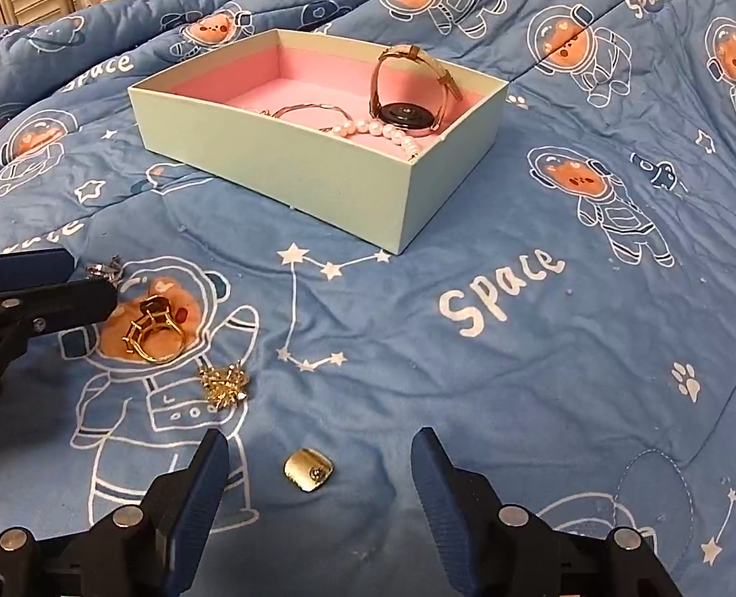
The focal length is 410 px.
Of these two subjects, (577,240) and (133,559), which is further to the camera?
(577,240)

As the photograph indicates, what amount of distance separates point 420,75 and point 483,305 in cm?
18.7

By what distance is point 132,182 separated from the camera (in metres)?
0.21

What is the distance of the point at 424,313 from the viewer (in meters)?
0.17

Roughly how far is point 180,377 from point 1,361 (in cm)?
6.7

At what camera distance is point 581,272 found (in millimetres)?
187

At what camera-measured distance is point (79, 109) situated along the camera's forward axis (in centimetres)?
25.8

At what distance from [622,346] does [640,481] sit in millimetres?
61

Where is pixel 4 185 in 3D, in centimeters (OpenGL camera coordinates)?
(-26.2, 9.2, -20.5)

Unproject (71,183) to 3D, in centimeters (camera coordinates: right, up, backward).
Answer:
(-19.0, 8.0, -21.0)

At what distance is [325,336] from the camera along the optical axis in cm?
15.6

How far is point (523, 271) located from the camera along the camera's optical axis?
0.603 ft

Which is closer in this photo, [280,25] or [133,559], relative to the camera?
[133,559]

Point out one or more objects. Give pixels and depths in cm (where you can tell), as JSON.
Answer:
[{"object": "thin bangle", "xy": [309, 111]}, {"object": "watch", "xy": [410, 89], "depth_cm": 27.5}]

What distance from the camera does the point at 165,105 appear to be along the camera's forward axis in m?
0.20

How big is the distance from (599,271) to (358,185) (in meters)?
0.13

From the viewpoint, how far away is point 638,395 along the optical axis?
5.75 inches
